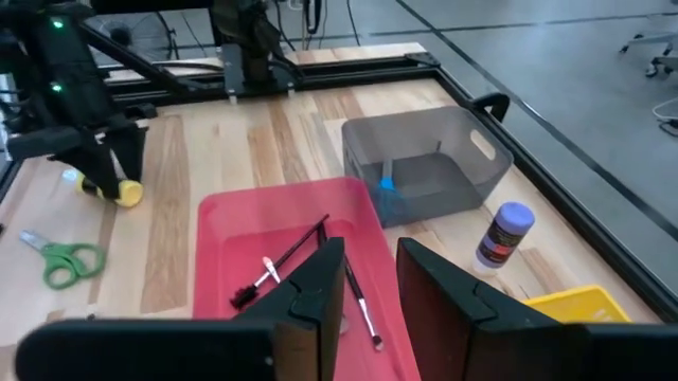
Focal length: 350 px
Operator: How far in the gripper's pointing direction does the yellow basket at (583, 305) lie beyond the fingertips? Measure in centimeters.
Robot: 17.9 centimeters
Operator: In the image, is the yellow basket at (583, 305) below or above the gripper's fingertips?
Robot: below
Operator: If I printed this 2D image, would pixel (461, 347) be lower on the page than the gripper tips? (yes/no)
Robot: yes
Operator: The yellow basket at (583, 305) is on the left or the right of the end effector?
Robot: right
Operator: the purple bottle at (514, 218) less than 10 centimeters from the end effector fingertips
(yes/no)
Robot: no
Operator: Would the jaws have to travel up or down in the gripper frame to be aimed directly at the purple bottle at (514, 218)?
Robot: down
